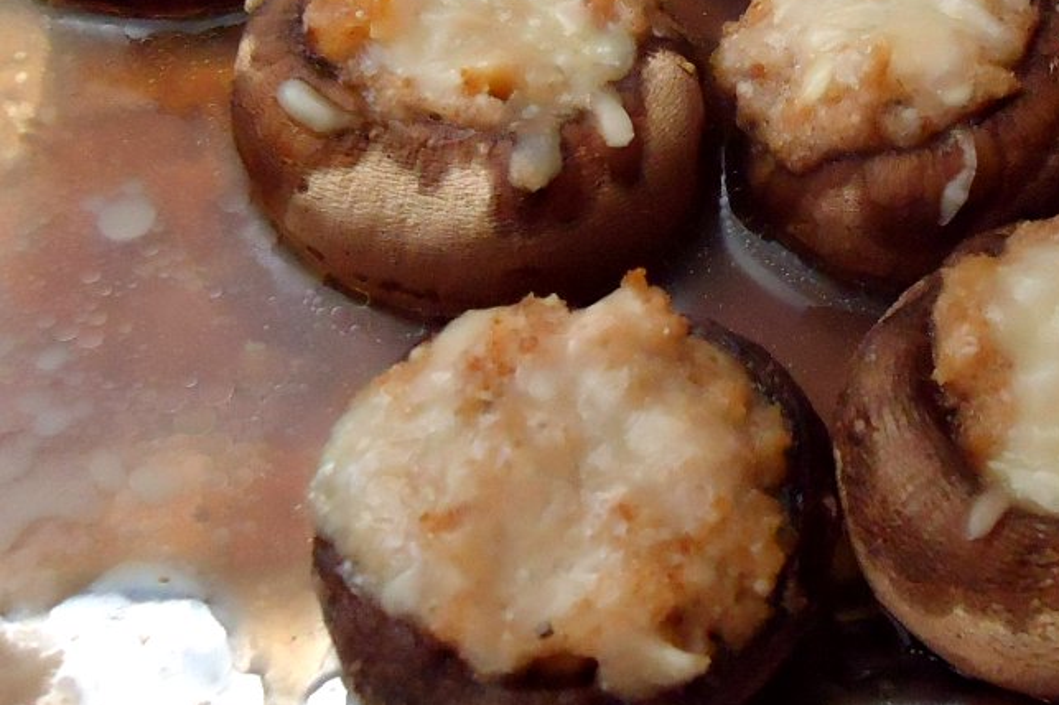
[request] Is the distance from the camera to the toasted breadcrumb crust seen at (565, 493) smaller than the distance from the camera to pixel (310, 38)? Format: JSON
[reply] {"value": true}
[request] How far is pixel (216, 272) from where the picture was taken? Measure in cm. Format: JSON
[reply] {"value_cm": 22.4}
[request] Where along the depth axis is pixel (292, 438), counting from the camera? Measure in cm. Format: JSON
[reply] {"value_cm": 21.4}
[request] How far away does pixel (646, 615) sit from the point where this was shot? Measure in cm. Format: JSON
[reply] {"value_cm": 17.9}
